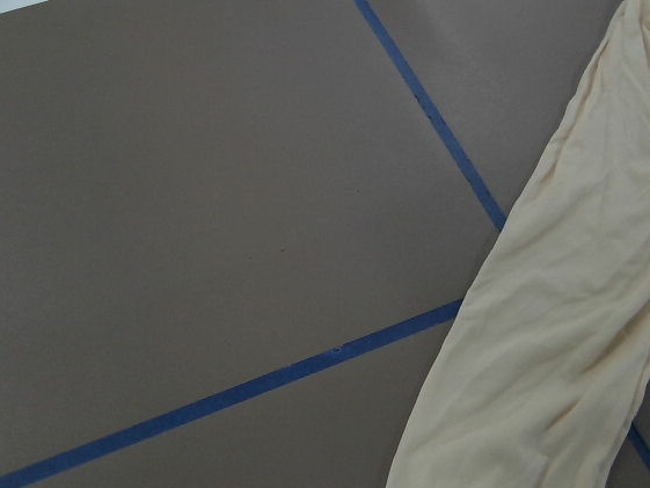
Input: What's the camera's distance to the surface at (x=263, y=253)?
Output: 36.1 cm
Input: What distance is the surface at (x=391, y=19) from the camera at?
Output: 46.1 cm
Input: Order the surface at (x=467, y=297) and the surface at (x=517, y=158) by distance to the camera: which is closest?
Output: The surface at (x=467, y=297)
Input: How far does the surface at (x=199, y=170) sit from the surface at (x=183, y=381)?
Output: 15.4 cm
